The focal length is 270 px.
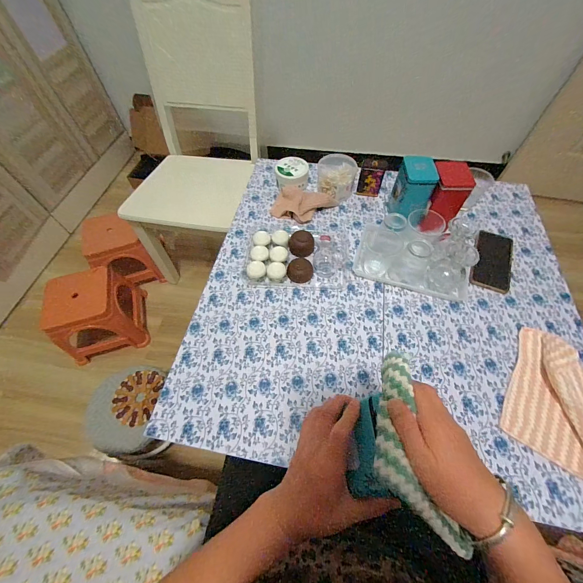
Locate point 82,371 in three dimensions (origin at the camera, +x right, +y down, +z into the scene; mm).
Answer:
(-881, 336, 1156)

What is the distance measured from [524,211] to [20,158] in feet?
6.200

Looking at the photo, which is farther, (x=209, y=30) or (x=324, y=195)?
(x=209, y=30)

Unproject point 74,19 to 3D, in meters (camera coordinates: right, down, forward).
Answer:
(-1.105, -1.382, 1.394)

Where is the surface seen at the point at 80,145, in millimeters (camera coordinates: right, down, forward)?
(-1108, -768, 1438)

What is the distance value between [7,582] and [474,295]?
0.925 meters

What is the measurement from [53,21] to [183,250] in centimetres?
126.1

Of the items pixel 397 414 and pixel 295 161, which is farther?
pixel 295 161

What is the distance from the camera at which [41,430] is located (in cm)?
116.8

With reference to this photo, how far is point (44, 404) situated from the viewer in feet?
3.751

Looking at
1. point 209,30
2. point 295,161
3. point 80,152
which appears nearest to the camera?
point 295,161

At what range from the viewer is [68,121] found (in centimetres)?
137.5

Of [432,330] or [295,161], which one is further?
[295,161]

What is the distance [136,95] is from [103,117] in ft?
0.942

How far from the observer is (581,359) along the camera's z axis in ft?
1.716

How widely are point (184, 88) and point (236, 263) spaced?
0.820 meters

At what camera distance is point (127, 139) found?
1.706 m

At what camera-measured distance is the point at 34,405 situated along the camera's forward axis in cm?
113.2

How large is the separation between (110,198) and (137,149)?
41.1cm

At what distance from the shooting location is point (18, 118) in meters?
1.185

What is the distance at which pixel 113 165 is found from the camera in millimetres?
1611

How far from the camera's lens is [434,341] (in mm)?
544

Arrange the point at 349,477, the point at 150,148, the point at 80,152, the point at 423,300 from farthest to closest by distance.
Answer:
the point at 150,148
the point at 80,152
the point at 423,300
the point at 349,477
